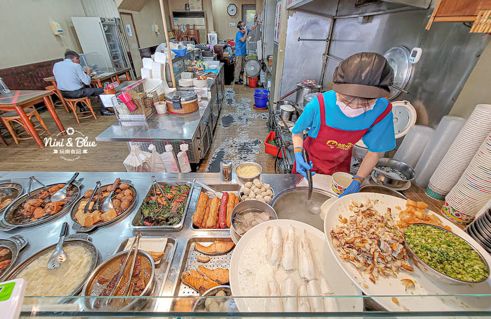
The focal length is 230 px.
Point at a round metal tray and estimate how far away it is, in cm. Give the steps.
Position in the image: (68, 239)
Edge pixels: (5, 279), (96, 251)
Apparent size = √((96 − 5)² + (279 − 251)²) = 95 px
True size ≈ 32.6 cm
Depth = focal length × true size / apparent size = 230 × 32.6 / 95 = 78.9 cm
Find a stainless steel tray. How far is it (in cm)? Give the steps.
Position in the image: (158, 267)
Edge pixels: (153, 308), (156, 236)
Apparent size = √((156 − 153)² + (308 − 236)²) = 72 px
True size ≈ 23.5 cm
Depth = focal length × true size / apparent size = 230 × 23.5 / 72 = 75.1 cm
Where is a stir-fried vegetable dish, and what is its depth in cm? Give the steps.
Position in the image: (165, 206)
Edge pixels: (139, 225), (189, 189)
Apparent size = √((189 − 139)² + (225 − 189)²) = 62 px
True size ≈ 25.6 cm
Depth = focal length × true size / apparent size = 230 × 25.6 / 62 = 95.0 cm
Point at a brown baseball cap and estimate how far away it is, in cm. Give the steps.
Position in the image: (364, 76)
Edge pixels: (332, 78), (393, 74)
Apparent size = √((393 − 332)² + (78 − 74)²) = 61 px
True size ≈ 20.5 cm
Depth = focal length × true size / apparent size = 230 × 20.5 / 61 = 77.3 cm
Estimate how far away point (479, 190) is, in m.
0.792
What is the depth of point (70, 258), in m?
0.775
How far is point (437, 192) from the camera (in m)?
0.978
